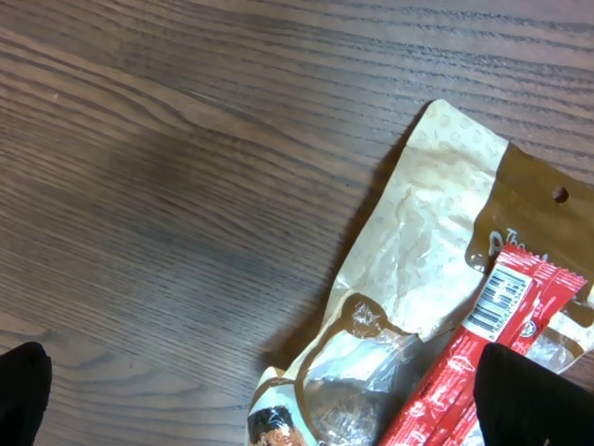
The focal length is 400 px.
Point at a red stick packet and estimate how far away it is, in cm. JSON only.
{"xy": [531, 286], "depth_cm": 17.0}
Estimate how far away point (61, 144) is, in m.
0.213
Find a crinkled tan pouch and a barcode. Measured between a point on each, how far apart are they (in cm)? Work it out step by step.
Crinkled tan pouch: pixel (475, 197), depth ≈ 18.1 cm
Barcode: pixel (504, 291), depth ≈ 17.2 cm
Difference across the image ≈ 4.2 cm
Depth difference = 18.1 - 17.2 = 0.9 cm
Straight-line distance = √(difference across the image² + depth difference²) = √(4.2² + 0.9²) = 4.3 cm
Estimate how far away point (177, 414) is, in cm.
25.6
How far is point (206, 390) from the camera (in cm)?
24.9
